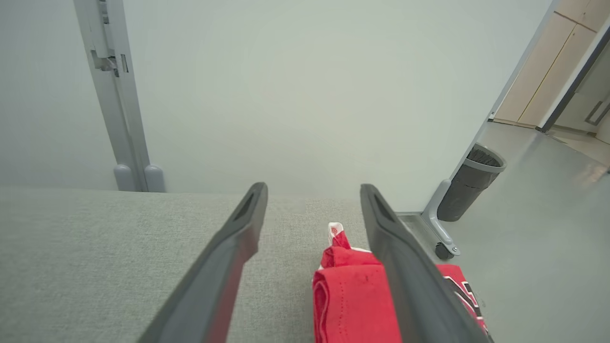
<question>What's the z-distance of the dark bin from the camera in millimetres? Tell me briefly.</question>
<answer>Roughly 880 mm.</answer>
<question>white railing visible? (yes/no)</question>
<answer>No</answer>
<question>i need the depth for point (191, 20)
In millimetres, please. Tell me briefly.</question>
<answer>Point (191, 20) sits about 460 mm away.</answer>
<question>Let me check the distance from point (502, 219) to the garment @ (350, 295). In millimetres, please. Tell me briefly.</question>
<answer>roughly 1344 mm</answer>
